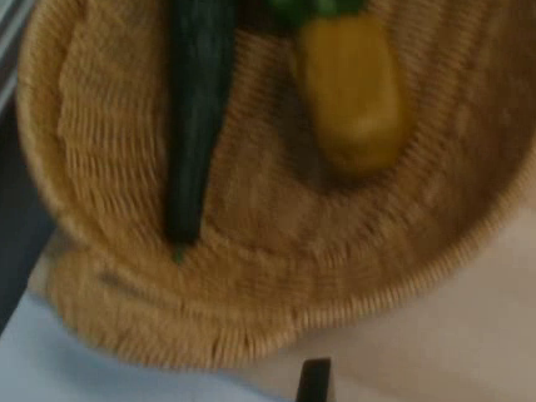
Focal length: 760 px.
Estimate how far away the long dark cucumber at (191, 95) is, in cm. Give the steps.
True size: about 3.0 cm
Edge pixels: (170, 95), (228, 96)
Size in the image = sqrt((228 - 170)^2 + (96 - 95)^2) = 58 px
Distance = focal length * true size / size in the image = 760 * 3.0 / 58 = 39.3 cm
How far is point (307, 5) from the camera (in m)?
0.422
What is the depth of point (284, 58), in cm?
44.5
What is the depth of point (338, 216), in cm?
42.1
